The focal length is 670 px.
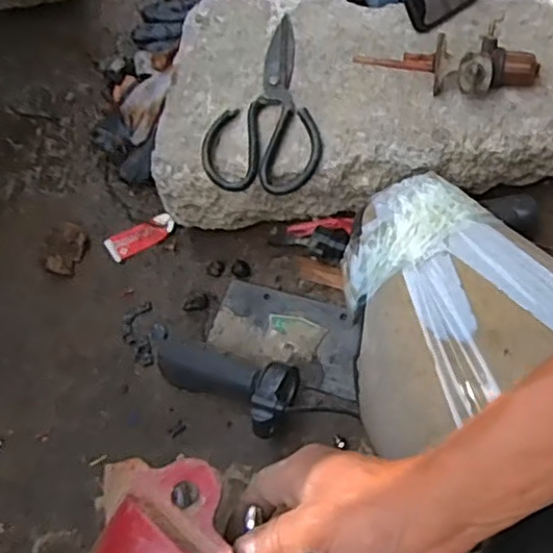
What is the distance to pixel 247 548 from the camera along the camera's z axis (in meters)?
0.379

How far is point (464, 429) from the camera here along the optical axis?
13.14 inches

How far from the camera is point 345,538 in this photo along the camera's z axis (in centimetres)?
33.7

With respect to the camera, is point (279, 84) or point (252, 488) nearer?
point (252, 488)

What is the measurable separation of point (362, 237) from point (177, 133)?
221 mm

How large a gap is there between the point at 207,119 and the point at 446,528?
0.476 meters

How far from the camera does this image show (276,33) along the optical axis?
70.9 cm

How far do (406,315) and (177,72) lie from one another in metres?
0.371

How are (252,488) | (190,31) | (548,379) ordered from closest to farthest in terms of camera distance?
(548,379) < (252,488) < (190,31)

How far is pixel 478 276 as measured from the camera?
515 millimetres

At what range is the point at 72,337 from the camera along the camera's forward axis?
0.720 meters

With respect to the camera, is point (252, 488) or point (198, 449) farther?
point (198, 449)

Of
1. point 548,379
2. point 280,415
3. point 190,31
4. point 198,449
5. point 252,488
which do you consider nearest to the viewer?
point 548,379

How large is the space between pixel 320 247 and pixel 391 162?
0.370ft

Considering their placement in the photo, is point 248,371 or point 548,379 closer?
point 548,379

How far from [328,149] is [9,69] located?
458mm

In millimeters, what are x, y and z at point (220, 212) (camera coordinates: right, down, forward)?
(-50, -62, 698)

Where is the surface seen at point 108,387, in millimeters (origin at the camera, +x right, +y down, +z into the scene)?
(-156, 110, 688)

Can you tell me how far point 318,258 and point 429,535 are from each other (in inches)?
15.85

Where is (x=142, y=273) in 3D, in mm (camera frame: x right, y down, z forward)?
(-133, -1, 743)

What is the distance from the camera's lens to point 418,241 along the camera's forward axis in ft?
1.780

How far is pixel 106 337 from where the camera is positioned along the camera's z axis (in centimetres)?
71.0

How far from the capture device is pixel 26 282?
2.488 ft
